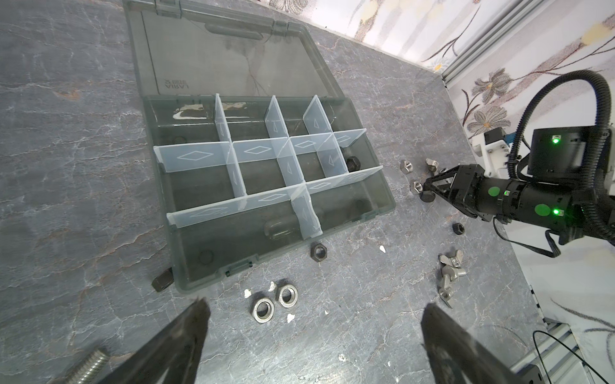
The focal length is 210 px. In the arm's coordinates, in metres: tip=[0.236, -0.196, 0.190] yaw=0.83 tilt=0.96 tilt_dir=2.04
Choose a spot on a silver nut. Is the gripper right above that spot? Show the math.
Silver nut: pixel (287, 303)
Going straight down, the gripper lands at: (240, 299)
Offset right in the picture ≈ 0.053 m
Offset up in the picture ≈ -0.004 m
Picture right, in the arm's axes = (cos(yaw), sin(yaw)) = (cos(0.83), sin(0.83)) = (0.675, 0.738)
Picture up, in the arm's axes = (-sin(yaw), cos(yaw)) = (-0.738, 0.675)
Move = offset right × picture right + offset up × picture up = 0.053 × (0.675, 0.738) + (-0.004) × (-0.738, 0.675) = (0.039, 0.036) m
Goal = tip + move = (0.236, -0.196) + (0.039, 0.036) = (0.275, -0.160) m
Length of the move = √(0.039² + 0.036²) = 0.053 m
Lined up (within 0.02 m)? 0.053 ≥ 0.02, so no
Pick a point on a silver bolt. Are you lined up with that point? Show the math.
Silver bolt: pixel (99, 360)
Going straight down, the gripper lands at: (240, 299)
Offset right in the picture ≈ -0.109 m
Offset up in the picture ≈ -0.040 m
Picture right, in the arm's axes = (cos(yaw), sin(yaw)) = (cos(0.83), sin(0.83)) = (0.675, 0.738)
Picture up, in the arm's axes = (-sin(yaw), cos(yaw)) = (-0.738, 0.675)
Move = offset right × picture right + offset up × picture up = -0.109 × (0.675, 0.738) + (-0.040) × (-0.738, 0.675) = (-0.044, -0.107) m
Goal = tip + move = (0.236, -0.196) + (-0.044, -0.107) = (0.192, -0.303) m
Length of the move = √((-0.044)² + (-0.107)²) = 0.116 m
Lined up (within 0.02 m)? 0.116 ≥ 0.02, so no
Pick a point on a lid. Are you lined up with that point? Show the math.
Lid: pixel (206, 50)
Going straight down, the gripper lands at: (240, 299)
Offset right in the picture ≈ -0.094 m
Offset up in the picture ≈ 0.331 m
Picture right, in the arm's axes = (cos(yaw), sin(yaw)) = (cos(0.83), sin(0.83)) = (0.675, 0.738)
Picture up, in the arm's axes = (-sin(yaw), cos(yaw)) = (-0.738, 0.675)
Move = offset right × picture right + offset up × picture up = -0.094 × (0.675, 0.738) + 0.331 × (-0.738, 0.675) = (-0.308, 0.154) m
Goal = tip + move = (0.236, -0.196) + (-0.308, 0.154) = (-0.072, -0.042) m
Length of the move = √((-0.308)² + 0.154²) = 0.344 m
Lined up (within 0.02 m)? 0.344 ≥ 0.02, so no
